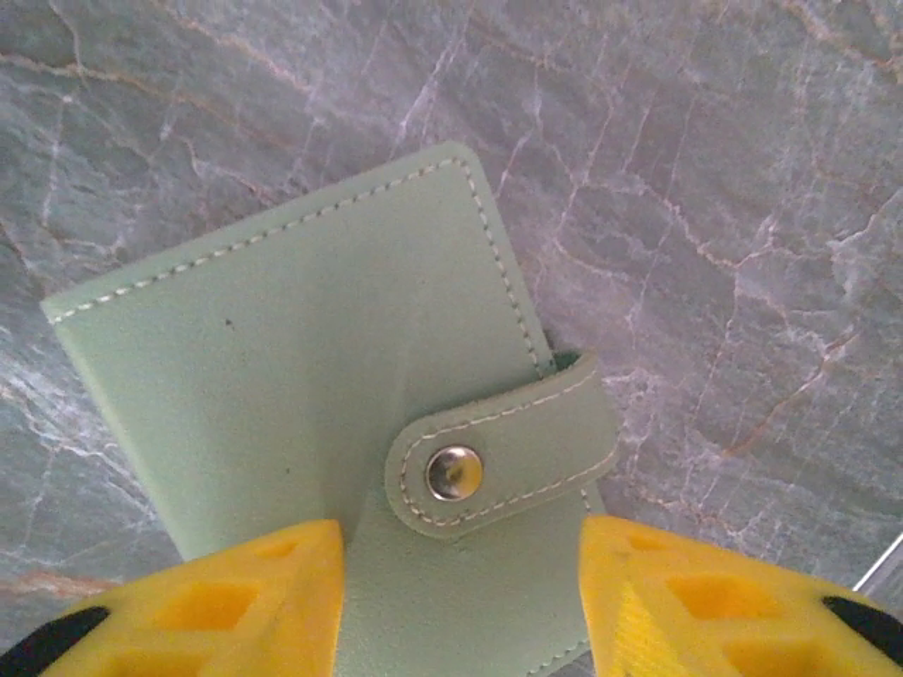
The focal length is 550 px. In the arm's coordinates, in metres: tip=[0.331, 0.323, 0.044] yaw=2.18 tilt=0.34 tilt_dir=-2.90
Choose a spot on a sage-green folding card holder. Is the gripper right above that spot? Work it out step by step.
Sage-green folding card holder: at (280, 367)
Spot straight below the gripper: (456, 529)
Error right in the picture ≈ -0.030 m
Error up in the picture ≈ 0.029 m
Picture right, in the arm's axes = (cos(yaw), sin(yaw)) = (cos(2.18), sin(2.18)) = (-0.572, 0.820)
Picture up, in the arm's axes = (-sin(yaw), cos(yaw)) = (-0.820, -0.572)
Move = error right × picture right + error up × picture up = -0.030 × (-0.572, 0.820) + 0.029 × (-0.820, -0.572) = (-0.007, -0.041) m
Goal = tip + move = (0.331, 0.323) + (-0.007, -0.041) = (0.324, 0.282) m
Length of the move = √((-0.007)² + (-0.041)²) = 0.042 m
Lined up (within 0.02 m)? 0.042 ≥ 0.02, so no
